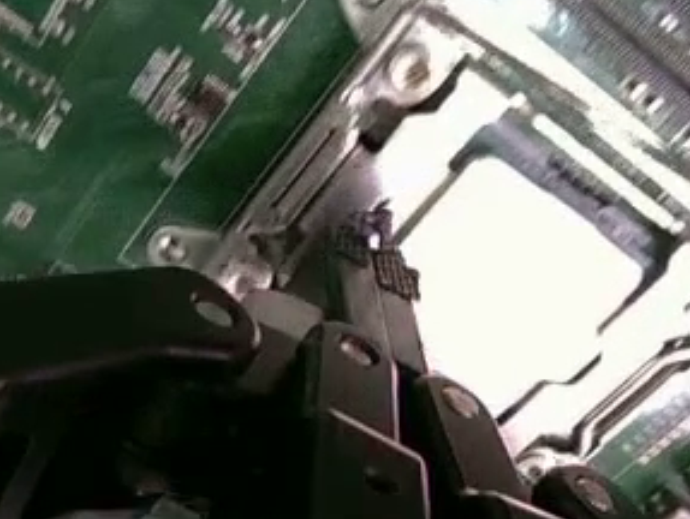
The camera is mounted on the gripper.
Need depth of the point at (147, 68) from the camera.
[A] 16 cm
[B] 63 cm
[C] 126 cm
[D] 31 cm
A
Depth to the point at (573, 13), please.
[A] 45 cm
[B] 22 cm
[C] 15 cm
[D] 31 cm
C
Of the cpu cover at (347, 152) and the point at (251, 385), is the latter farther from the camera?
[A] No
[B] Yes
A
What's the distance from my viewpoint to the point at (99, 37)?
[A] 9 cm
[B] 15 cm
B
